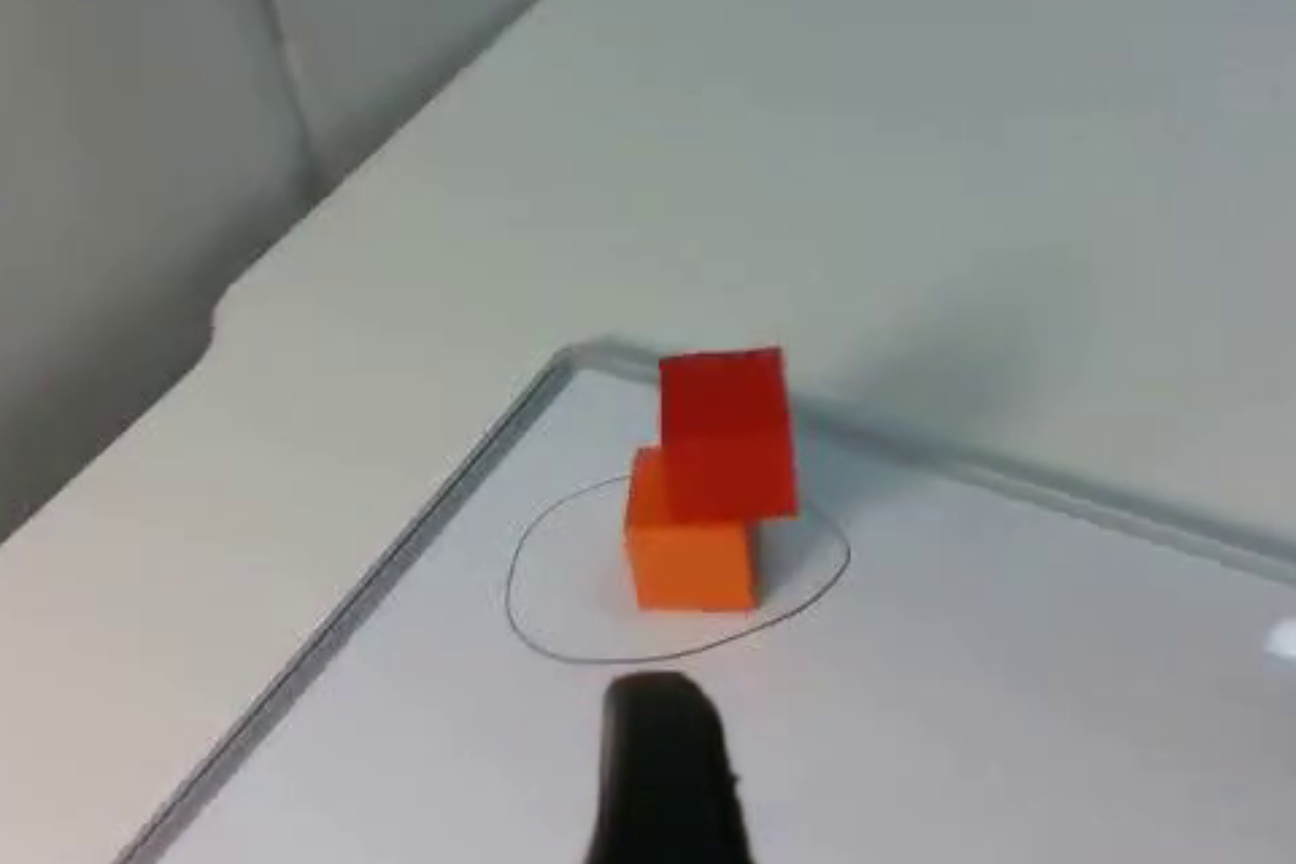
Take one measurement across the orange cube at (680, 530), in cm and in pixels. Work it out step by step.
Physical size: about 5.1 cm
Endpoints: (625, 530), (754, 530)
Apparent size = 754 - 625 = 129 px
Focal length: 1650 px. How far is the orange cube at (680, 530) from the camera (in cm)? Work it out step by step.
Depth = focal length * physical size / apparent size = 1650 * 5.1 / 129 = 65.2 cm
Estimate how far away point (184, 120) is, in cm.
92.6
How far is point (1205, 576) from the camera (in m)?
0.663
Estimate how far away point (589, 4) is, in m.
1.115
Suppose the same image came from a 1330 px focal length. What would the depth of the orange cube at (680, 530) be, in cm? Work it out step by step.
Depth = focal length * physical size / apparent size = 1330 * 5.1 / 129 = 52.6 cm
